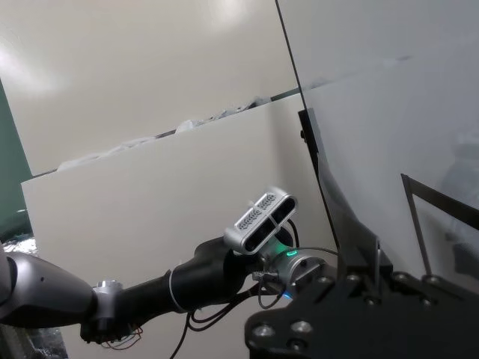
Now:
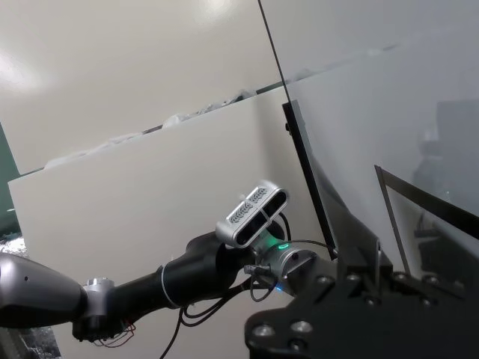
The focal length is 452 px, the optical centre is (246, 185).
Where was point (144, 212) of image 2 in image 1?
[155, 215]
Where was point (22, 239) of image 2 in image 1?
[34, 240]
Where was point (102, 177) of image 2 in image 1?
[115, 180]
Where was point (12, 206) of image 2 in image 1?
[24, 207]
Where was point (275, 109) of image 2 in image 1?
[291, 116]
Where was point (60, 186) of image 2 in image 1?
[72, 188]
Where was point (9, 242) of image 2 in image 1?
[20, 243]
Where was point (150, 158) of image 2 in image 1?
[163, 162]
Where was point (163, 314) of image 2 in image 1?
[170, 318]
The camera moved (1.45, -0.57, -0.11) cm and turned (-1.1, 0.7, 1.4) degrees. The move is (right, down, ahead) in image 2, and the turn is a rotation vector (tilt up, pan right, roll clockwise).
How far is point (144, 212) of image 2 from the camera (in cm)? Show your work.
Same point in image 1: (155, 215)
Lens distortion: small
With the camera's turn undone = (155, 215) rotated by (1.1, -0.7, -1.4) degrees = (150, 209)
Disparity in x = 150 − 144 = 6 px, too small to triangulate
Depth by eye ≈ 109.4 cm
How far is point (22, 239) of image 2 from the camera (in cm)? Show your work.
Same point in image 1: (34, 240)
Lens distortion: small
With the camera's turn undone = (34, 240) rotated by (1.1, -0.7, -1.4) degrees = (29, 237)
Disparity in x = 29 − 22 = 7 px, too small to triangulate
Depth by eye ≈ 116.0 cm
